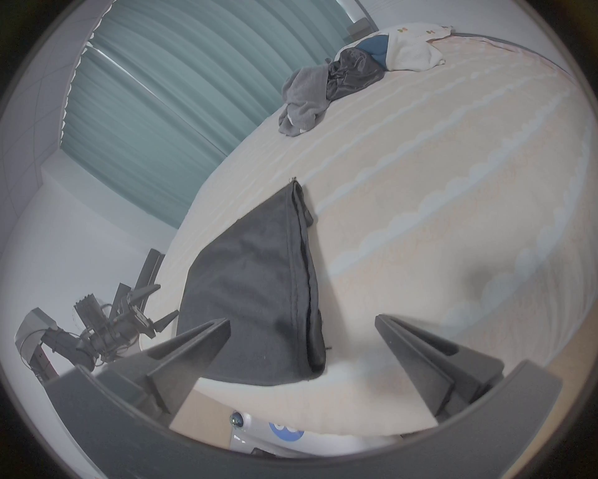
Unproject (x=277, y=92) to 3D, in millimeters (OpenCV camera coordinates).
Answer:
(-180, -1268, 1085)

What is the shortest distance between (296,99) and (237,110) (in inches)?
52.03

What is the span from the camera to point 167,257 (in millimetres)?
773

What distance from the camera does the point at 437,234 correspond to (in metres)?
0.092

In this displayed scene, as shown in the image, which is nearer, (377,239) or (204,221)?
(377,239)

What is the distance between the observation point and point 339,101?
0.322m

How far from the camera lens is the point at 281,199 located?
0.204 m

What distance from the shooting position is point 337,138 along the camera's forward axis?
230 millimetres

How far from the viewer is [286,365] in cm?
10.5

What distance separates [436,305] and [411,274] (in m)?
0.026

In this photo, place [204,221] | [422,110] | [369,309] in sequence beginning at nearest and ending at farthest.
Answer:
[369,309] → [422,110] → [204,221]

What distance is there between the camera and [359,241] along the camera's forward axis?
13.0cm

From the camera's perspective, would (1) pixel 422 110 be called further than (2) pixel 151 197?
No

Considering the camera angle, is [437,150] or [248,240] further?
[248,240]

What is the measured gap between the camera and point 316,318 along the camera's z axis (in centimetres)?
11.1

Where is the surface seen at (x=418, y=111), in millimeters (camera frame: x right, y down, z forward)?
(161, -172, 149)

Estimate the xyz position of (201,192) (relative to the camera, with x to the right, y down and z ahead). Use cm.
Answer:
(-75.1, -36.0, 110.1)

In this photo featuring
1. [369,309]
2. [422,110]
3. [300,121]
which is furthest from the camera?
[300,121]

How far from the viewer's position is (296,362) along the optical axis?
0.102 metres

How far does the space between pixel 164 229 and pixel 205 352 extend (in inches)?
112.51

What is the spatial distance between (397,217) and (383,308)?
0.070m

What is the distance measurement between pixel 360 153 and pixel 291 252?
149 millimetres
